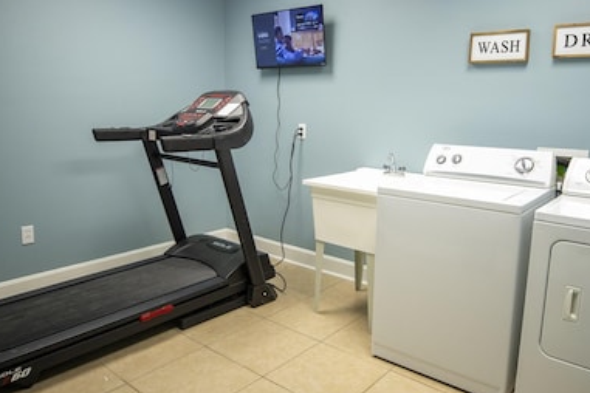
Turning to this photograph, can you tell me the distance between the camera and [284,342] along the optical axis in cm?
255

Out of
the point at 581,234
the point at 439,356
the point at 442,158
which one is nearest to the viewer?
the point at 581,234

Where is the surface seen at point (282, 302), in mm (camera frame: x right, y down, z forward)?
(-76, 734, 3081)

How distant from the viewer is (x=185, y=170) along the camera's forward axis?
3935 mm

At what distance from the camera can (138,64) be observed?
138 inches

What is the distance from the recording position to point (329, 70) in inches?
131

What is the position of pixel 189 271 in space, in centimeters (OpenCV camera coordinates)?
(-69, 50, 300)

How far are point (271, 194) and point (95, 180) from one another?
1400 millimetres

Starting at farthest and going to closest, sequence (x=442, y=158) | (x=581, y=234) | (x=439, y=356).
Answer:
1. (x=442, y=158)
2. (x=439, y=356)
3. (x=581, y=234)

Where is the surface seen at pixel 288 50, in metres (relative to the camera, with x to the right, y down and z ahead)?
(-0.04, -1.17, 3.44)

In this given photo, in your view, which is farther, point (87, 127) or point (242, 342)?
point (87, 127)

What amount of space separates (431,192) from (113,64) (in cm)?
262

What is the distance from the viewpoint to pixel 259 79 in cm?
383

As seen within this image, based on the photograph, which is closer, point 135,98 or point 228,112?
point 228,112

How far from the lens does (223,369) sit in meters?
2.31

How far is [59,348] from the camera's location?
7.31 feet

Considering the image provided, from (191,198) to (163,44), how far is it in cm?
135

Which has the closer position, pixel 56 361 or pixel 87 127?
pixel 56 361

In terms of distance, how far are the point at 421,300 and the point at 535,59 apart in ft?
4.90

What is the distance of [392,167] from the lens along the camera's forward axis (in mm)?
3040

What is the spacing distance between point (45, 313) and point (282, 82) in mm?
2330

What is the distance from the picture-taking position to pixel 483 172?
2375mm

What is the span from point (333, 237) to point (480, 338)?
3.40ft
